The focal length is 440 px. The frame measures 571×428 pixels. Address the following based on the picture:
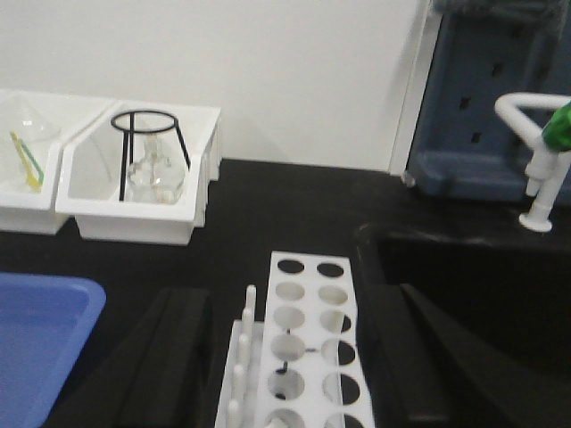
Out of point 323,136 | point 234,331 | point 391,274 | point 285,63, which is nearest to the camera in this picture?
point 234,331

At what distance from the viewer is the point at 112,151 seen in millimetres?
619

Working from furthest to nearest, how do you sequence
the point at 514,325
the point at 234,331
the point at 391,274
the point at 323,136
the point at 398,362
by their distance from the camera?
the point at 323,136, the point at 514,325, the point at 391,274, the point at 234,331, the point at 398,362

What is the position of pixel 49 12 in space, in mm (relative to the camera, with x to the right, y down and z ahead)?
(-354, -286, 668)

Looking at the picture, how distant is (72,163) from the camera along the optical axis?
50.4 centimetres

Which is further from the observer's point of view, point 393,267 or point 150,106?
point 150,106

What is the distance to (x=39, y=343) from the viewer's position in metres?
0.404

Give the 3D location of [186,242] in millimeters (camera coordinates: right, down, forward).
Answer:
(-121, 49, 544)

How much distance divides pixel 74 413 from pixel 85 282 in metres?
0.399

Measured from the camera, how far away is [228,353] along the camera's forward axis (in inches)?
16.09

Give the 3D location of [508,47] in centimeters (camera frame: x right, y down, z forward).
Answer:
(32.0, -22.5, 64.4)

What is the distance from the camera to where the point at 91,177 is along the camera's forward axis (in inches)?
21.82

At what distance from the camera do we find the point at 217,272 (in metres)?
0.508

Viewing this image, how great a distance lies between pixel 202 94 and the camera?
72.2 cm

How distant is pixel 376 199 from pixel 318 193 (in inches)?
3.58

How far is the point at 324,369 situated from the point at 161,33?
0.575 meters

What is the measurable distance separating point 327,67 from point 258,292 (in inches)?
15.21

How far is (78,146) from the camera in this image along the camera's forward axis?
1.689 feet

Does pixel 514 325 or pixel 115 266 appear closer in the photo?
pixel 115 266

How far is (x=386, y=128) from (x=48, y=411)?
60.5 centimetres

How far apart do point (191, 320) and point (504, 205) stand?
69.1 centimetres

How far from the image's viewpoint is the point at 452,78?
66.9cm

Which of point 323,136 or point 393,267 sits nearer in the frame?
point 393,267
